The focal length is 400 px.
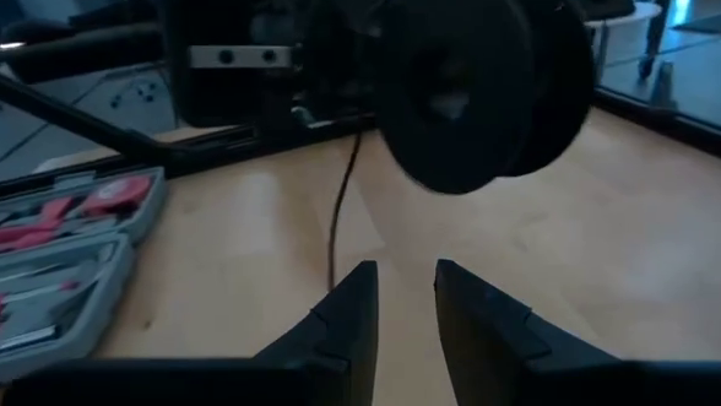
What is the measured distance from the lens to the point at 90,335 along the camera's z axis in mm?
255

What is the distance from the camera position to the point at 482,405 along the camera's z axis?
73 mm

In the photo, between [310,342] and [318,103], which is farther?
[318,103]

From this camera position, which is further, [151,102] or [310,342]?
[151,102]

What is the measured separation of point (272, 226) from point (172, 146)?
0.643 ft

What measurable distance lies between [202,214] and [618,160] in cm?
39.4

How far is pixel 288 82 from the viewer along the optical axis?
20.5 centimetres

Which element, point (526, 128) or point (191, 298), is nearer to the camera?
point (526, 128)

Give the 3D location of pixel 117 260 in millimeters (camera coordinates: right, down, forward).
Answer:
(-186, 44, 307)

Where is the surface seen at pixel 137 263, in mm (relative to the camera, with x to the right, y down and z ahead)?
(-189, 51, 341)

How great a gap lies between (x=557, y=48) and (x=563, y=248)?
200mm

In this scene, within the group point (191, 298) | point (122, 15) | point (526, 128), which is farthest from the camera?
point (122, 15)

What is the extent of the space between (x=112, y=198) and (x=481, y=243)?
34.7 centimetres

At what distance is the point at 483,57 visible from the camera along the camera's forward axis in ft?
0.365

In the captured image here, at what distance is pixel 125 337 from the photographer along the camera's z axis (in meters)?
0.271

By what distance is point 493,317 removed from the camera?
0.071m

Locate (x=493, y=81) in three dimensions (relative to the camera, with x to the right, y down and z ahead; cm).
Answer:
(3.7, -3.4, 11.0)

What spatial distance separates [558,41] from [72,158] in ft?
2.074

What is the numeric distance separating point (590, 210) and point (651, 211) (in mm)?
42

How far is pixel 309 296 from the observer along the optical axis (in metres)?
0.276

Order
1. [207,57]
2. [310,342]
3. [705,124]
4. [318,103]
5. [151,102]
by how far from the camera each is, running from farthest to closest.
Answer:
1. [151,102]
2. [705,124]
3. [318,103]
4. [207,57]
5. [310,342]

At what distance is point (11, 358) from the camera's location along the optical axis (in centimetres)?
23.8

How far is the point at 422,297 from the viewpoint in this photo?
0.258 meters
